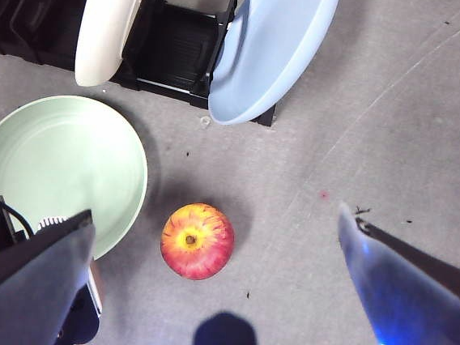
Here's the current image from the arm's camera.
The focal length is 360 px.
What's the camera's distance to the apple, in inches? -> 13.3in
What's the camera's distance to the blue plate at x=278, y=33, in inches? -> 14.5in
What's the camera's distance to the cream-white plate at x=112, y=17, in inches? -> 11.3in
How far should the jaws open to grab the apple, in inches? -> 2.7in
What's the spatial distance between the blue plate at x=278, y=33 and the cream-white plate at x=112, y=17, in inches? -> 6.5in
